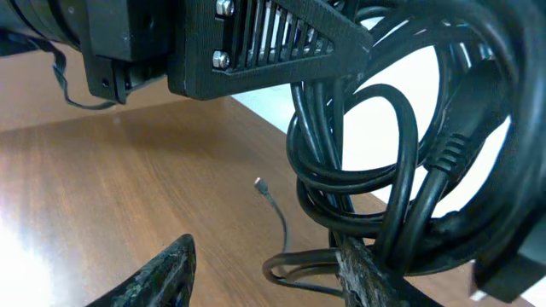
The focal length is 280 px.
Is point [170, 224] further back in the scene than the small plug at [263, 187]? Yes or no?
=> no
